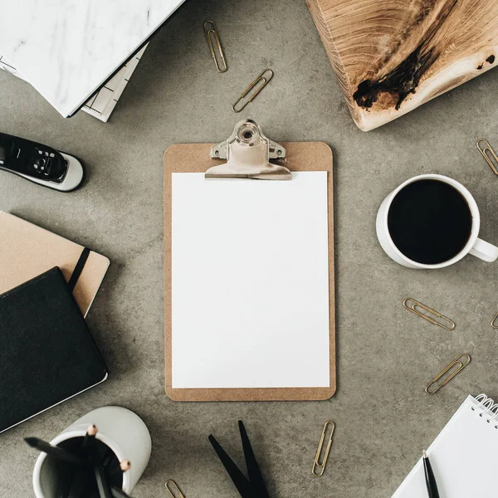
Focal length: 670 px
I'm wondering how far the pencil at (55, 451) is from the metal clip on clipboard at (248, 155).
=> 293 millimetres
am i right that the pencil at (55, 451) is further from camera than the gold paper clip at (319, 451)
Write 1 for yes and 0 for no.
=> 0
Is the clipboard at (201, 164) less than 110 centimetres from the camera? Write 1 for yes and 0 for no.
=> 1
